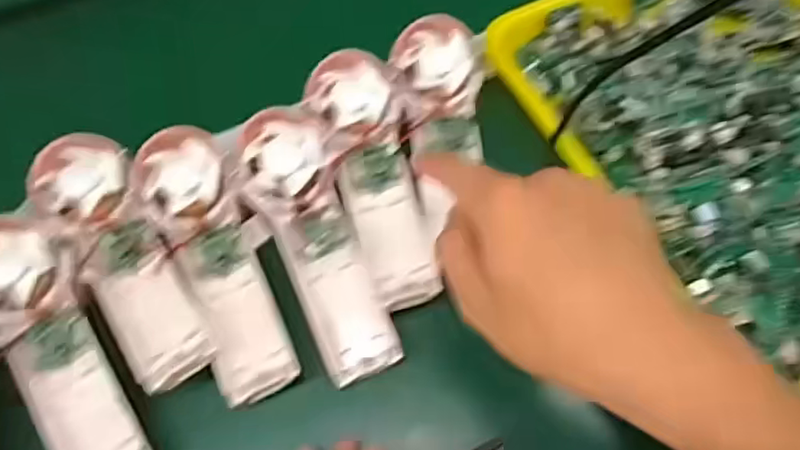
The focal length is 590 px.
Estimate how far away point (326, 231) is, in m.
0.361
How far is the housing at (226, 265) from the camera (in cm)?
36.0
